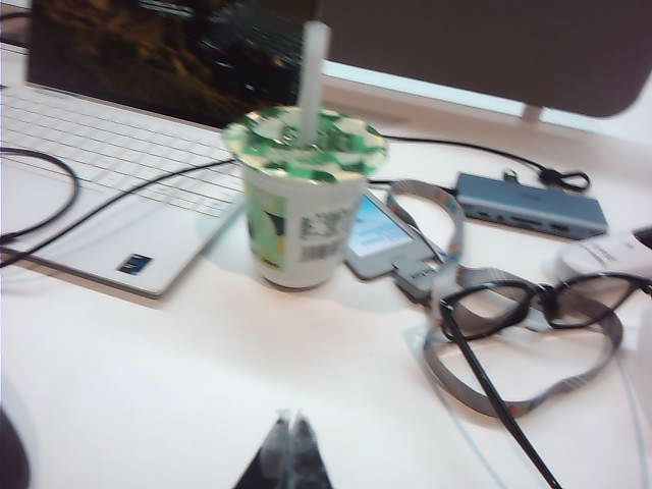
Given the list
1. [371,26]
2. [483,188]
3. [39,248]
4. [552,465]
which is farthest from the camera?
[371,26]

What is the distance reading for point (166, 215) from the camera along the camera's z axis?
33.6cm

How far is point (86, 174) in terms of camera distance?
1.194 feet

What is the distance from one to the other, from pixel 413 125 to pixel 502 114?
13.7 centimetres

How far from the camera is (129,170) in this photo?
1.233ft

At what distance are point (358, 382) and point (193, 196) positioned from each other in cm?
19.6

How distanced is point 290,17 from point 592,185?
1.082ft

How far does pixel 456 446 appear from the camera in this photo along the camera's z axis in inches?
8.96

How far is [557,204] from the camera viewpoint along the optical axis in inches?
15.33

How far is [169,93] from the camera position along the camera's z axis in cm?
45.2

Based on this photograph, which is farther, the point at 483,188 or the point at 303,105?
the point at 483,188

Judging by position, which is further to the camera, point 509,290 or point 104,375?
point 509,290

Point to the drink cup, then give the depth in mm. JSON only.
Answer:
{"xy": [303, 199], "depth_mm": 241}

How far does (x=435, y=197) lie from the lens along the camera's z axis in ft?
1.314

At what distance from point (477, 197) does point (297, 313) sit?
0.191 m

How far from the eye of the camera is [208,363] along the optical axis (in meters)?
0.250

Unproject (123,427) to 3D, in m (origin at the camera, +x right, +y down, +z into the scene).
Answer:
(-0.097, 0.086, 0.217)

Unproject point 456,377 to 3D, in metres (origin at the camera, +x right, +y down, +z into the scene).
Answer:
(0.065, 0.071, 0.244)
